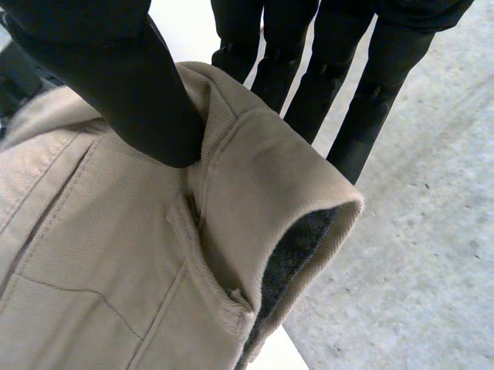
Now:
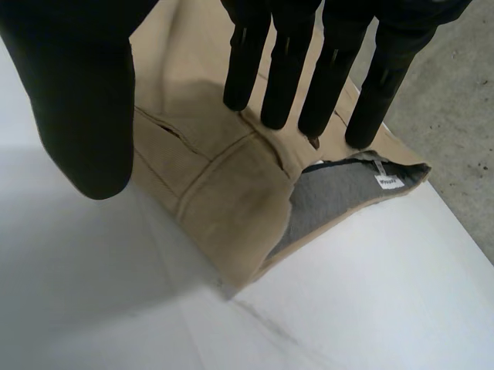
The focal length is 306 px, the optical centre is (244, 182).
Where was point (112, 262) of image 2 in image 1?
out of view
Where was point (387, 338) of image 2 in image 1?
out of view
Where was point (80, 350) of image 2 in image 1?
out of view
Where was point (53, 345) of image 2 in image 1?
out of view
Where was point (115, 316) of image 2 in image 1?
out of view
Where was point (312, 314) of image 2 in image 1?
out of view
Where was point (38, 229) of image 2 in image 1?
out of view
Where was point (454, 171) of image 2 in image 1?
[320, 350]
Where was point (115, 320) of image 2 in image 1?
out of view
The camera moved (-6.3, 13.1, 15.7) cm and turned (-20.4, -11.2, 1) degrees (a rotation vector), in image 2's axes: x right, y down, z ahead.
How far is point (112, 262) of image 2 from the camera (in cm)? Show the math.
Same point in image 1: out of view, so can't triangulate
Depth by eye ≈ 16.3 cm
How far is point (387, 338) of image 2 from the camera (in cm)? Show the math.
Same point in image 1: out of view, so can't triangulate
Depth by eye ≈ 24.2 cm
